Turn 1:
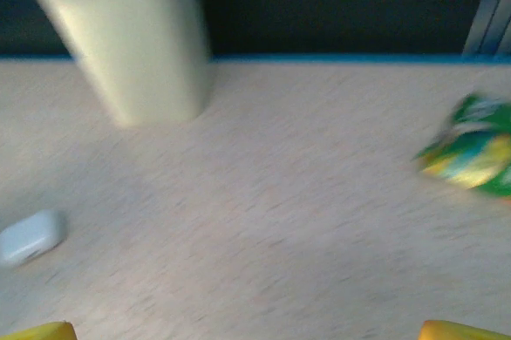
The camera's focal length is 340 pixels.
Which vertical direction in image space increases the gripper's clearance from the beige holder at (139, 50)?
Down
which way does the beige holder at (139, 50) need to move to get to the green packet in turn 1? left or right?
Right
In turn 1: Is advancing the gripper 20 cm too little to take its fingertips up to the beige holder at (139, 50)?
Yes
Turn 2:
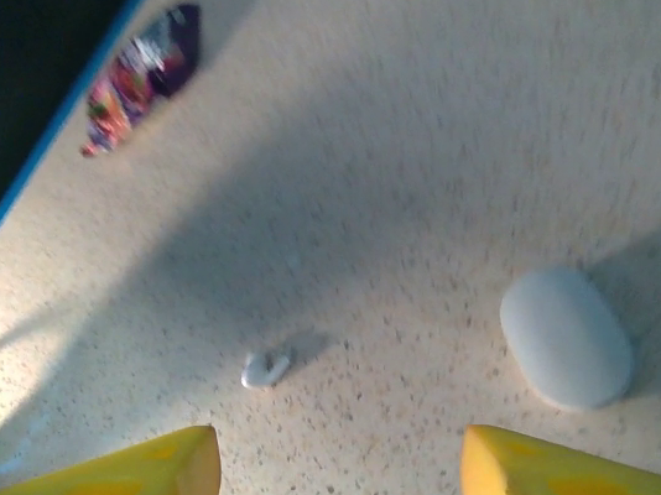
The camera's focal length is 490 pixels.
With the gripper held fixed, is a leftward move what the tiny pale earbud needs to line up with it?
No
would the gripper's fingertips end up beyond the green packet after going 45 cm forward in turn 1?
Yes
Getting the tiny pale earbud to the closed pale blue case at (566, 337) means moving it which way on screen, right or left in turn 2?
Right
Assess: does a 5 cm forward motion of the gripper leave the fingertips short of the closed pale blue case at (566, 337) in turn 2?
Yes
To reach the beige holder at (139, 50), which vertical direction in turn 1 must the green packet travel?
Up
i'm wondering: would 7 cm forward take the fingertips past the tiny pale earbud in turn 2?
No
